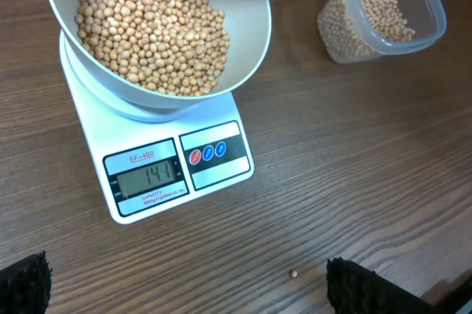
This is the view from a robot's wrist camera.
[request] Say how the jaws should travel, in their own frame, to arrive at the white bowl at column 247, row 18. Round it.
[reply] 4 centimetres to the right, 7 centimetres up and 22 centimetres forward from the fingertips.
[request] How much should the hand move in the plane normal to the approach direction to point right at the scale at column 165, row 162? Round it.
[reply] In the gripper's own frame, pointing the fingers straight at the scale at column 165, row 162 calls for a shift of 3 centimetres to the left and 5 centimetres down.
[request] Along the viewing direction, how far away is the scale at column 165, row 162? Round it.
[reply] 28 centimetres.
